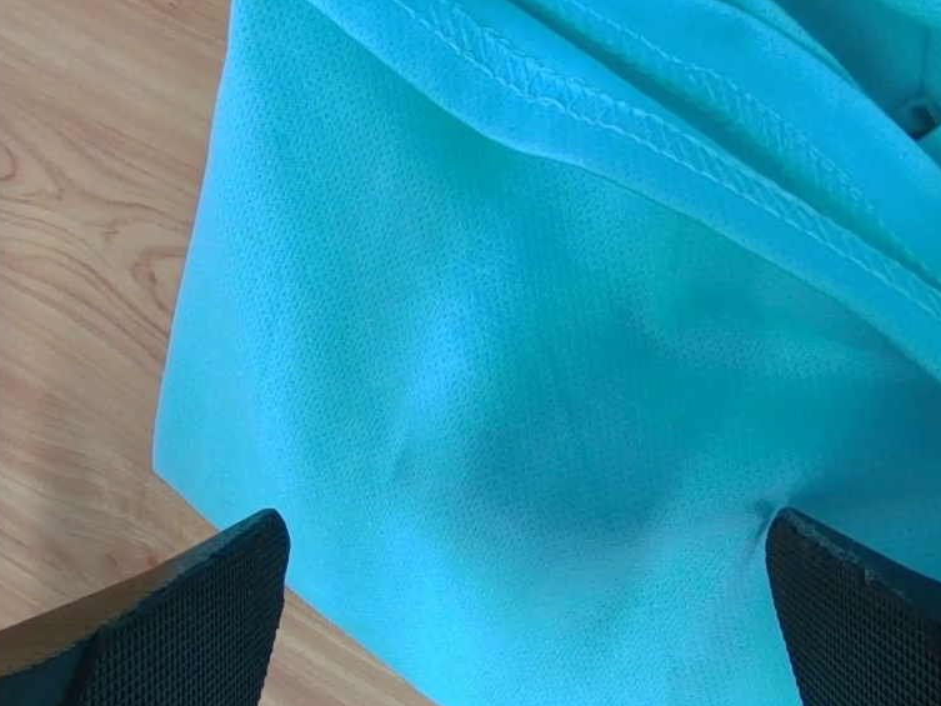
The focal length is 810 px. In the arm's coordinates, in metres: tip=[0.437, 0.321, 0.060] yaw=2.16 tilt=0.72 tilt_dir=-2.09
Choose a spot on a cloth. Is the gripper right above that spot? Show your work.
Cloth: pixel (680, 255)
Spot straight below the gripper: (579, 475)
Error right in the image ≈ 0.020 m
Error up in the image ≈ 0.047 m
Image right, in the arm's axes = (cos(yaw), sin(yaw)) = (cos(2.16), sin(2.16)) = (-0.556, 0.831)
Image up, in the arm's axes = (-sin(yaw), cos(yaw)) = (-0.831, -0.556)
Move = error right × image right + error up × image up = 0.020 × (-0.556, 0.831) + 0.047 × (-0.831, -0.556) = (-0.050, -0.010) m
Goal = tip + move = (0.437, 0.321) + (-0.050, -0.010) = (0.387, 0.311) m
Length of the move = √((-0.050)² + (-0.010)²) = 0.051 m
Lined up (within 0.02 m)? 0.051 ≥ 0.02, so no
